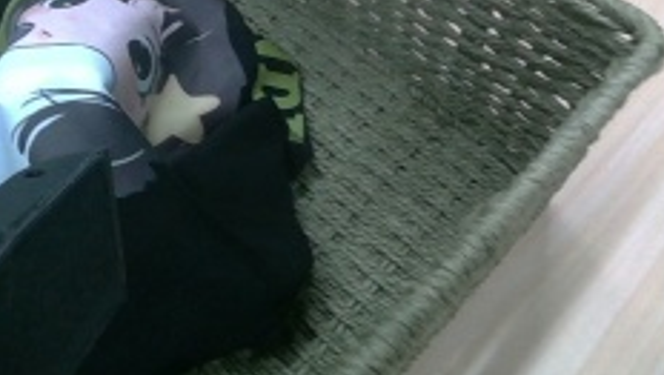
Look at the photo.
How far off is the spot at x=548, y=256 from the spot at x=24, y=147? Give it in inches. 8.3 in
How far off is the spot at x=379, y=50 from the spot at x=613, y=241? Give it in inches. 5.5 in
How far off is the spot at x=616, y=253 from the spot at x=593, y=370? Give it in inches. 2.1 in
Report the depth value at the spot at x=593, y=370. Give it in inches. 10.0 in
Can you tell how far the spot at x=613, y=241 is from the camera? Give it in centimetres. 27.9 cm
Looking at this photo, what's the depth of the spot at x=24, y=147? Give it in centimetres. 19.2 cm
